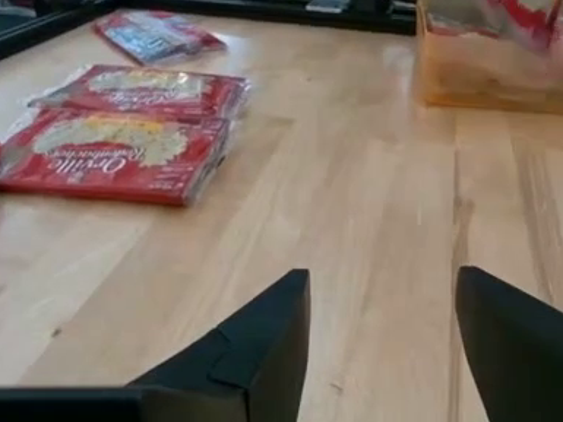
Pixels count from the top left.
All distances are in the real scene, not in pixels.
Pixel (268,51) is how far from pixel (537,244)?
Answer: Approximately 40.3 cm.
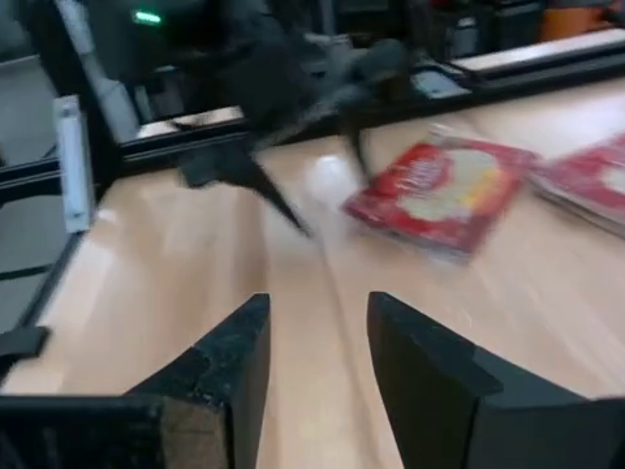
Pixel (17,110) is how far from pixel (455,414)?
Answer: Approximately 431.2 cm.
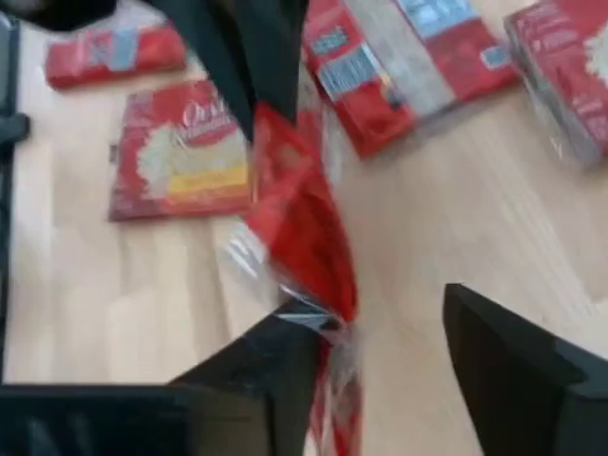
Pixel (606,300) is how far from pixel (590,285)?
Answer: Approximately 0.9 cm.
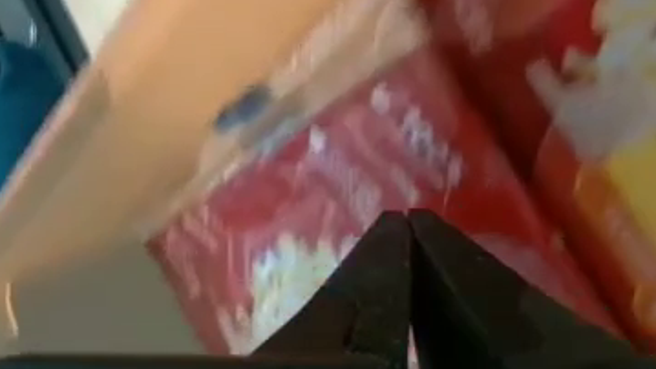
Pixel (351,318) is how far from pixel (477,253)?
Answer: Approximately 2.7 cm.
